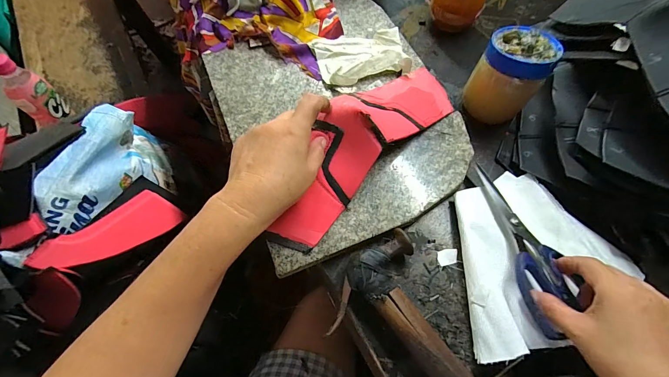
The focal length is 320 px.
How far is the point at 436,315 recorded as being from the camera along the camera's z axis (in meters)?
0.310

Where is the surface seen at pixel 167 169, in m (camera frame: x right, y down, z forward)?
(-0.293, -0.033, 0.564)

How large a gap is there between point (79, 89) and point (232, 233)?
0.743 meters

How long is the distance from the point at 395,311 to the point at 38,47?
1.012 m

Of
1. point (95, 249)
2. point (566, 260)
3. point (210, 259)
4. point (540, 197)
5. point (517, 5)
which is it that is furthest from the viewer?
point (517, 5)

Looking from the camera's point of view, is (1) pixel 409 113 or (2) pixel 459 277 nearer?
(2) pixel 459 277

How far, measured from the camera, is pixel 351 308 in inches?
12.02

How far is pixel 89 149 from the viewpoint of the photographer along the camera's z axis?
0.437 m

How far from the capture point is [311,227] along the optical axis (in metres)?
0.320

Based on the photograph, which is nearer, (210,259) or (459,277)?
(210,259)

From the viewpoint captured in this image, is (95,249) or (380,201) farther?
(95,249)

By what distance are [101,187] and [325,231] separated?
0.337m

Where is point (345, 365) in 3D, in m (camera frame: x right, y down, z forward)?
(0.017, 0.277, 0.501)

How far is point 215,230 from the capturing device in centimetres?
24.6

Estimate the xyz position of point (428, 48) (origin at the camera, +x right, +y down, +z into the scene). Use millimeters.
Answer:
(140, -209, 480)

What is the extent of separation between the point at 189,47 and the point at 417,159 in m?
0.347

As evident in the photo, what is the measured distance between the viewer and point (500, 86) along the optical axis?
14.40 inches

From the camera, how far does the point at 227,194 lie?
10.38 inches

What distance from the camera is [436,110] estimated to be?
390mm

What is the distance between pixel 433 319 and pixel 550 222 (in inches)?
6.82

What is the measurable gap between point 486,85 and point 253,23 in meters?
0.309

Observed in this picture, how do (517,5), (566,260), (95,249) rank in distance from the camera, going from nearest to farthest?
1. (566,260)
2. (95,249)
3. (517,5)

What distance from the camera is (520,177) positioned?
37.3cm
